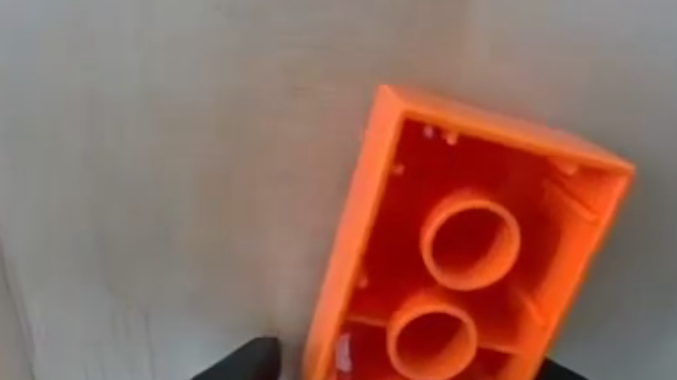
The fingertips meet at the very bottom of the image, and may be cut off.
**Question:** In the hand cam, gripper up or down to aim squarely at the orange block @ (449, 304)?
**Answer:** Up

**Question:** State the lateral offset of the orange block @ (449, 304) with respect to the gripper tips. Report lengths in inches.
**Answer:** 0.2 in to the right

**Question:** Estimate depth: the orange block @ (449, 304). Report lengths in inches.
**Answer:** 3.0 in

